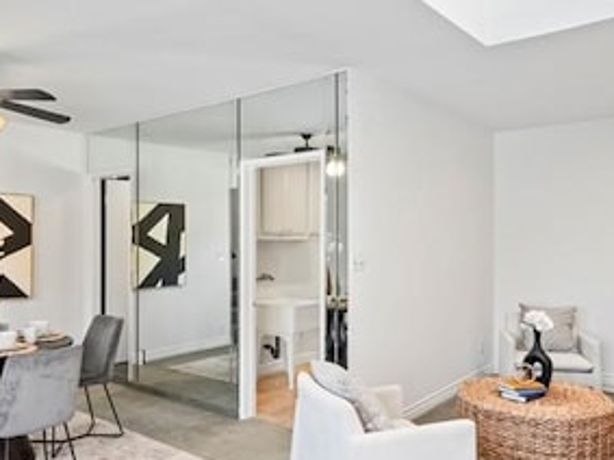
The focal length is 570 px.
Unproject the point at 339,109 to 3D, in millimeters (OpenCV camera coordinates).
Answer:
(227, -850, 4084)

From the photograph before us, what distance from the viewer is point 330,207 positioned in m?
4.11

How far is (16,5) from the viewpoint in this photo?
2899 mm

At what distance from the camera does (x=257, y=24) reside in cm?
318

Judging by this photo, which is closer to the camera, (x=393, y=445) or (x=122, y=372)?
(x=393, y=445)

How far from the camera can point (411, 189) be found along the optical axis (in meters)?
4.64

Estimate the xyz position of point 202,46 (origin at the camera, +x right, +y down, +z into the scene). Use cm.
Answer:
(-64, -113, 353)

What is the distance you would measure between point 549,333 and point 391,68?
2.90 m

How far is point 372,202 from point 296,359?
2.16m

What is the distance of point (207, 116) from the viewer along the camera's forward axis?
5.09m

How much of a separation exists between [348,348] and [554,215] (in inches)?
119

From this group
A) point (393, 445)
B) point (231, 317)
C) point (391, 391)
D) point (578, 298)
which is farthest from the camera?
point (578, 298)

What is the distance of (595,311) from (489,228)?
1.28 m

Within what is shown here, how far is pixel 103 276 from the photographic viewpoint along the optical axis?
6.34m

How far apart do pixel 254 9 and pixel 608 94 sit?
3.22m

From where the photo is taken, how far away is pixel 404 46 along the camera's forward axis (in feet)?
11.7

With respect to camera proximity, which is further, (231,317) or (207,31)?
(231,317)

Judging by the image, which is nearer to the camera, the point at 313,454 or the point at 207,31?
the point at 313,454

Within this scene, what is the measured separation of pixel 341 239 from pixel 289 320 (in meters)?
1.65

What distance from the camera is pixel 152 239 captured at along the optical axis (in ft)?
18.8

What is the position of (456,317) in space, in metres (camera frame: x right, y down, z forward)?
(1.38, 0.81, 5.32)

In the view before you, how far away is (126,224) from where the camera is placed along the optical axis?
644cm

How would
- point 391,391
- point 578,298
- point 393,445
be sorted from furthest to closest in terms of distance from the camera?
point 578,298 → point 391,391 → point 393,445
